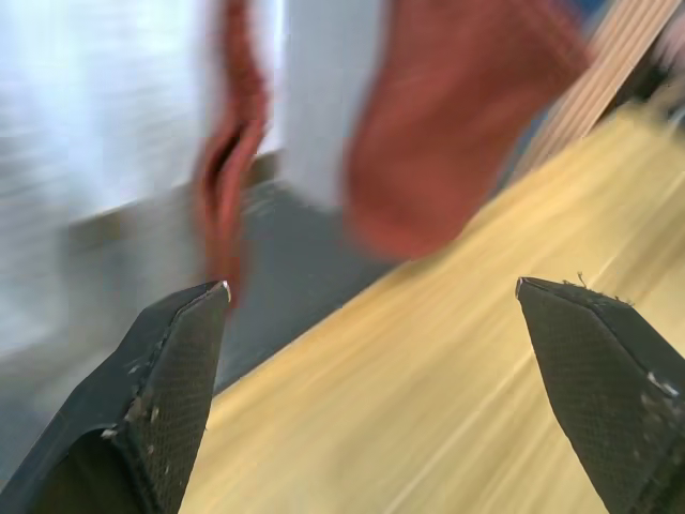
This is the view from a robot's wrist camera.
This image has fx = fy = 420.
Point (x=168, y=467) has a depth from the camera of 0.065 meters.
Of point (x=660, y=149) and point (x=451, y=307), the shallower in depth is point (x=451, y=307).
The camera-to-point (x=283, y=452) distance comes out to 0.200 meters.
